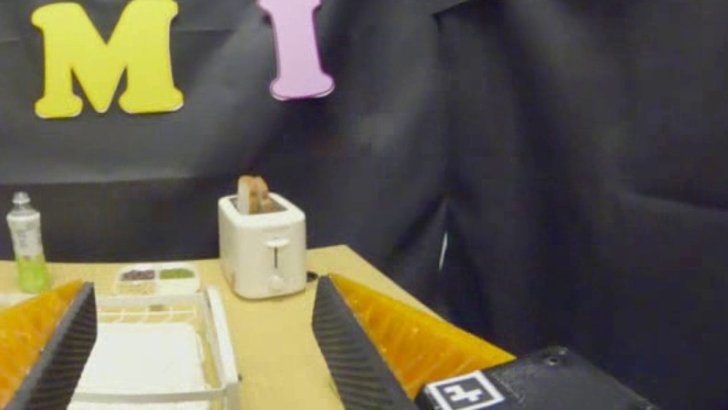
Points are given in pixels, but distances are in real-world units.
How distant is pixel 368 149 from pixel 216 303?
0.77 metres

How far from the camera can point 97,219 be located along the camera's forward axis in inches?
34.59

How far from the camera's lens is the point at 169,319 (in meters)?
0.60

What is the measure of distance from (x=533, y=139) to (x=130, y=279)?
2.833 feet

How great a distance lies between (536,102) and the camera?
2.849 ft

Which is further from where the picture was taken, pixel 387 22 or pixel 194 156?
pixel 387 22

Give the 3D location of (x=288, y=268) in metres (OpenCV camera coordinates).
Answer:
(-0.120, 0.123, 0.732)

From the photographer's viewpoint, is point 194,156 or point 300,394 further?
point 194,156

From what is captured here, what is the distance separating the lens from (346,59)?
3.535ft

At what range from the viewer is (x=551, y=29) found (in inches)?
30.34

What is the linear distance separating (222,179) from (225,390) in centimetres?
71.3

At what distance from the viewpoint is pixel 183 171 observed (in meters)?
0.94

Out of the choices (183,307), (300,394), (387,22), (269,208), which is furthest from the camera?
(387,22)

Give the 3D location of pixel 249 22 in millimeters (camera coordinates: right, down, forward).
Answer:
(-257, -497, 950)

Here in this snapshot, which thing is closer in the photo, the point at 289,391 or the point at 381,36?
the point at 289,391

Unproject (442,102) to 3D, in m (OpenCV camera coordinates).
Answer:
(0.226, -0.305, 1.188)

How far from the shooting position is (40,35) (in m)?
0.73

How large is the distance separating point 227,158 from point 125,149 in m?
0.24

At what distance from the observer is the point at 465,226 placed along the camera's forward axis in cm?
117.4

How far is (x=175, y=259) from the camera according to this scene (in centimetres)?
98.2

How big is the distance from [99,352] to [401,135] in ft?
3.02

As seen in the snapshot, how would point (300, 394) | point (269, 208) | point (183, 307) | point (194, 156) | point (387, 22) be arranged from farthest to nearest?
point (387, 22) → point (194, 156) → point (269, 208) → point (183, 307) → point (300, 394)

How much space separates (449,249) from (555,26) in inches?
28.57
